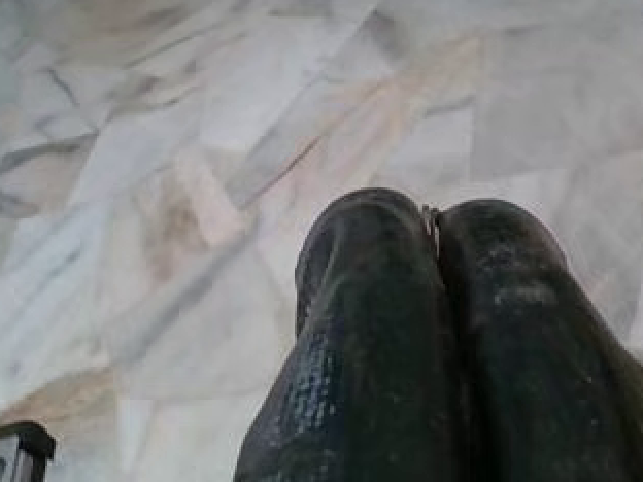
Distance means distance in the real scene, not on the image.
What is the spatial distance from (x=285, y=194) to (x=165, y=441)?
485 millimetres

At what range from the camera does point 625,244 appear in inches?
44.14

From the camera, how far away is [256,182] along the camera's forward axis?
5.324 ft

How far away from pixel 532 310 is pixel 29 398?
1609mm

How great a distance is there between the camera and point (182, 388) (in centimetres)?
139.2

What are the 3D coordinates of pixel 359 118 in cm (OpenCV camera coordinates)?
(7.3, -23.5, 157.9)

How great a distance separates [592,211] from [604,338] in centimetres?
117.2

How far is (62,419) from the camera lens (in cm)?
148.5

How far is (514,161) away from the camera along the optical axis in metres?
1.317

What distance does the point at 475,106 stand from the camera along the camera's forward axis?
1.436m

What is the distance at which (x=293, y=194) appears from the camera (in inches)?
60.87

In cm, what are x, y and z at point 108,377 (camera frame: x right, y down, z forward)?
(-36.6, 23.5, 149.3)

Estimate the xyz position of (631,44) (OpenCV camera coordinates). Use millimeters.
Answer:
(523, -333, 1339)

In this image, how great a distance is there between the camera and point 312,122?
1.644m

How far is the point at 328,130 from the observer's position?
5.264 feet
